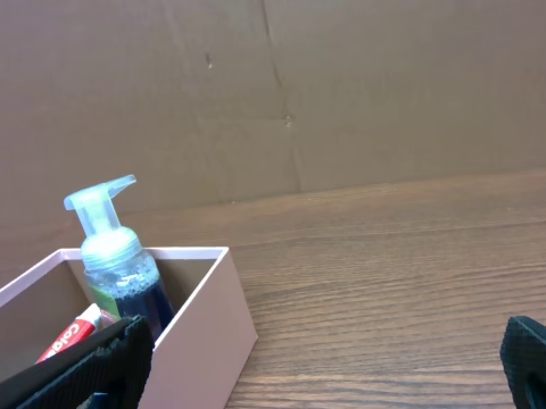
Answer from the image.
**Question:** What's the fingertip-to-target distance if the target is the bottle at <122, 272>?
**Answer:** 9.5 inches

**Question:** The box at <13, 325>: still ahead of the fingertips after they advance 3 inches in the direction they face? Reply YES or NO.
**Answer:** YES

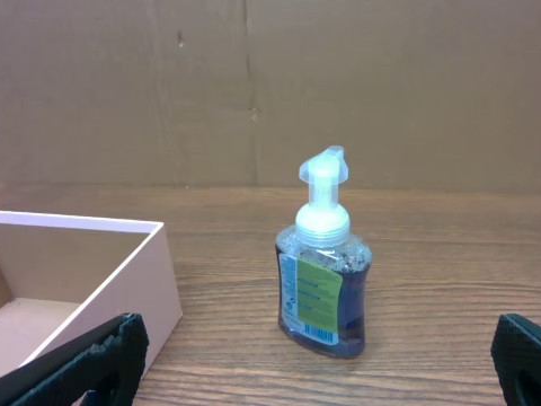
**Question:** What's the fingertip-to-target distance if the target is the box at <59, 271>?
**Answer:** 13.9 inches

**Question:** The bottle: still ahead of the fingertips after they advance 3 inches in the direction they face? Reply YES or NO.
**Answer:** YES

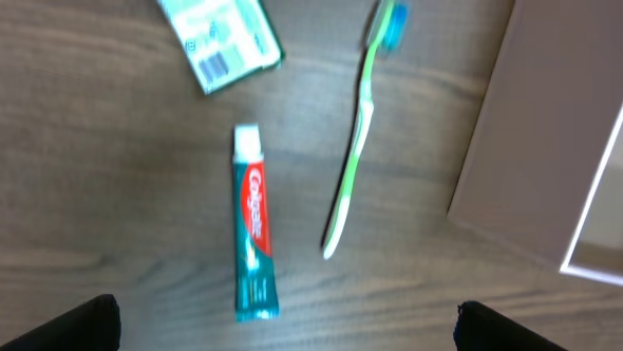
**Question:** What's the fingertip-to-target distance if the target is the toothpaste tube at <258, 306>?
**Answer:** 6.6 inches

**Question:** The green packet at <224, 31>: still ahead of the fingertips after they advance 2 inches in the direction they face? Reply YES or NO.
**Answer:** YES

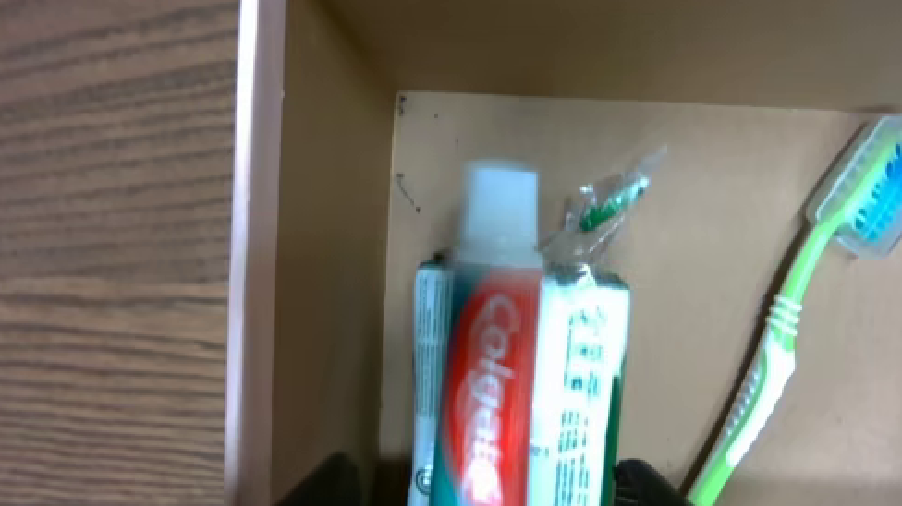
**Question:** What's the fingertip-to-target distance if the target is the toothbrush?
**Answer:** 5.7 inches

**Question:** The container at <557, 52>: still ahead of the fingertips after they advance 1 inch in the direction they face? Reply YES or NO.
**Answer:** YES

